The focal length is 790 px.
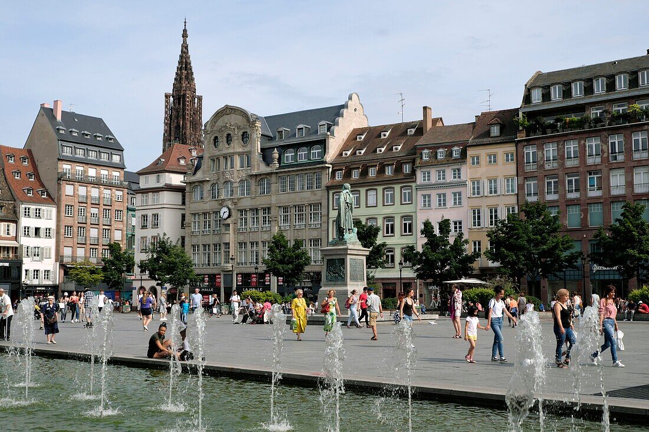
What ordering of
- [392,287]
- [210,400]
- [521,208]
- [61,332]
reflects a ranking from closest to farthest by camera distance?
[210,400]
[61,332]
[521,208]
[392,287]

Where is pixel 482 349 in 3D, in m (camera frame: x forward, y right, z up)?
(21.05, 4.21, -3.56)

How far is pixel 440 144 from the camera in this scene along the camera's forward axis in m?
67.2

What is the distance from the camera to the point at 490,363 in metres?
16.8

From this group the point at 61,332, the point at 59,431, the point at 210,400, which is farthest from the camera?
the point at 61,332

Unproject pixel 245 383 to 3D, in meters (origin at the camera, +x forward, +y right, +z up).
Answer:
(13.78, -1.38, -2.94)

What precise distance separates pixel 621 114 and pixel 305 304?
42.0m

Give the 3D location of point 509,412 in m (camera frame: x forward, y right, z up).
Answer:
(9.88, 2.32, -2.46)

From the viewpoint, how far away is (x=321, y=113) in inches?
3100

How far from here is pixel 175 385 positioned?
14125 millimetres

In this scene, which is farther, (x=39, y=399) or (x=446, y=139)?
(x=446, y=139)

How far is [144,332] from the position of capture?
30344 mm

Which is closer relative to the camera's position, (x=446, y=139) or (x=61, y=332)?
(x=61, y=332)

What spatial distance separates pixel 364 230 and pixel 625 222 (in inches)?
758

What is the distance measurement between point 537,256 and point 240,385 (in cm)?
4540

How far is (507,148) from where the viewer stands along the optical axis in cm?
6425

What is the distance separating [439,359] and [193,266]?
209ft

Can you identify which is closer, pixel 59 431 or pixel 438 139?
pixel 59 431

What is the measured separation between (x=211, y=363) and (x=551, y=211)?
2007 inches

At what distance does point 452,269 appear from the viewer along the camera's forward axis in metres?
59.2

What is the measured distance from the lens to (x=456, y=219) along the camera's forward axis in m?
66.4

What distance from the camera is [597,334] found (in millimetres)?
13852

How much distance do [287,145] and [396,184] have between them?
13.2m
